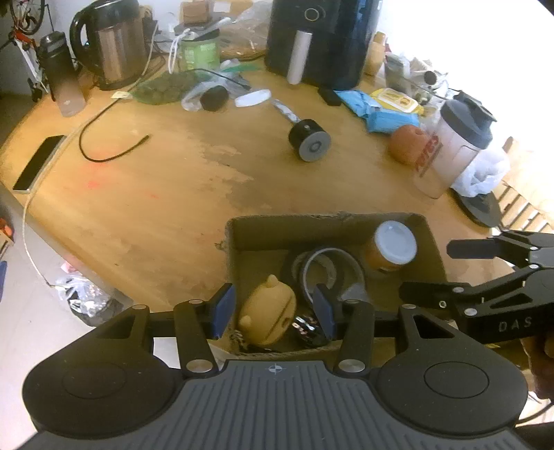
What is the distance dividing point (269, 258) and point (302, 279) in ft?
0.182

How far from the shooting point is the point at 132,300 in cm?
26.6

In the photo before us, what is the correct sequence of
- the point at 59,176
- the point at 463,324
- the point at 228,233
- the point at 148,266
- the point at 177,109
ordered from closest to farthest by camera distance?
the point at 463,324 → the point at 228,233 → the point at 148,266 → the point at 59,176 → the point at 177,109

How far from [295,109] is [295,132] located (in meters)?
0.149

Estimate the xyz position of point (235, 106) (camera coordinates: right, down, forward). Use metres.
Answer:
(-0.080, -0.252, 0.476)

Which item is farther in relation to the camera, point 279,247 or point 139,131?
point 139,131

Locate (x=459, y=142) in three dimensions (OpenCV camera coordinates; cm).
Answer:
(25.8, -12.4, 27.8)

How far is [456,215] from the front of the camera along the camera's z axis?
395mm

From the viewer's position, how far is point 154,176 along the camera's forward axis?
363 mm

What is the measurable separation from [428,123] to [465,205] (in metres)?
0.215

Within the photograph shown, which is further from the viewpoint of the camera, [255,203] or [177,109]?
[177,109]

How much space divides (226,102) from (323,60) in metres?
0.246

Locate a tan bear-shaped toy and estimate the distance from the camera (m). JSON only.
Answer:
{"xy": [268, 312], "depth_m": 0.224}

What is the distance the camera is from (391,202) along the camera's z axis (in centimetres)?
38.7

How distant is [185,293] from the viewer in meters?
0.280

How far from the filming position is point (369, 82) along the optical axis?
634 millimetres

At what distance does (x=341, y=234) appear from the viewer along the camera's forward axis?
0.972 feet

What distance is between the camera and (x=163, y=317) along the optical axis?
0.091 meters
